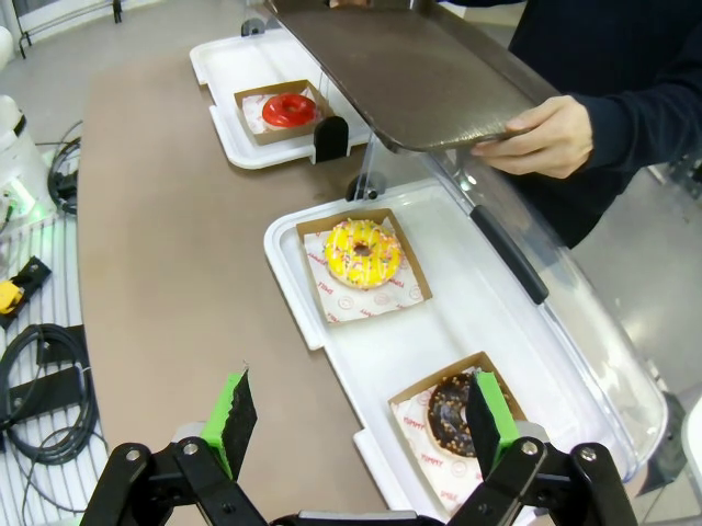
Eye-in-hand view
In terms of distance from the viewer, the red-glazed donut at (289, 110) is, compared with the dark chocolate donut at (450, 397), farther.
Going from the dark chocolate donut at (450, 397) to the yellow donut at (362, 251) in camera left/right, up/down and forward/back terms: 0.088 metres left, 0.153 metres up and 0.095 metres forward.
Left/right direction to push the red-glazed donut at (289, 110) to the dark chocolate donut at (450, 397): right.
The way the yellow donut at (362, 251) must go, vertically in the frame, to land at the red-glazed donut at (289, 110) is up.
